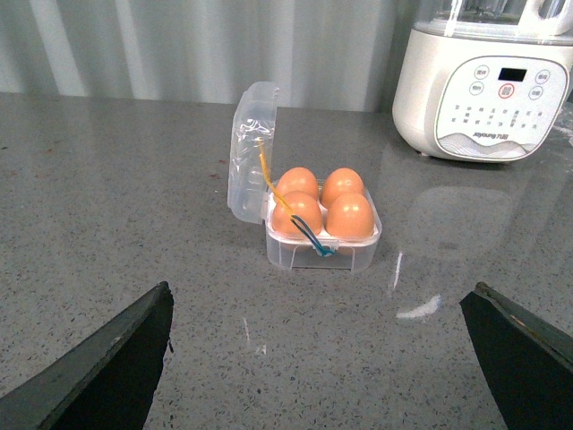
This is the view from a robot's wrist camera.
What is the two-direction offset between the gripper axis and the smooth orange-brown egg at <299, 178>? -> Move 0.4 centimeters right and 6.0 centimeters down.
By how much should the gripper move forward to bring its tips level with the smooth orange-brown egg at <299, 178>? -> The smooth orange-brown egg at <299, 178>: 22.2 centimeters.
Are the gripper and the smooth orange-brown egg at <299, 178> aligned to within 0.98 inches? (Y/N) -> N.
